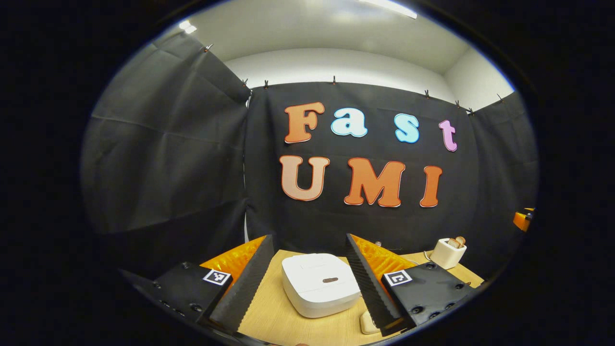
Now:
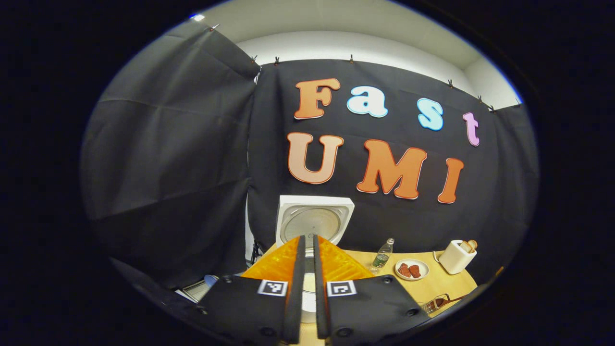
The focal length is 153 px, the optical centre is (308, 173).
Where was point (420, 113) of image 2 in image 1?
[397, 129]
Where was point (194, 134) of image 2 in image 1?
[198, 158]
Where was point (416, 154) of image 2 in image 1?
[395, 167]
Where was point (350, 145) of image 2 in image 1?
[335, 164]
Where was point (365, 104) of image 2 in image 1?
[347, 125]
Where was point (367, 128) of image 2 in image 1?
[350, 147]
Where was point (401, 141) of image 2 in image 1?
[380, 156]
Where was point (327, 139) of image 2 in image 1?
[315, 160]
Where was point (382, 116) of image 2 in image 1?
[363, 135]
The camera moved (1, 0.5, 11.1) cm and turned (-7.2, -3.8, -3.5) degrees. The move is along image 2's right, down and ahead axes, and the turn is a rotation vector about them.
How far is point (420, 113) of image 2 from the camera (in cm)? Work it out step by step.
Match in image 1: (397, 129)
Lens distortion: too large to triangulate
Depth by eye ≈ 65.8 cm
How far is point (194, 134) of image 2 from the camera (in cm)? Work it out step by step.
Match in image 1: (198, 158)
Lens distortion: too large to triangulate
Depth by eye ≈ 54.6 cm
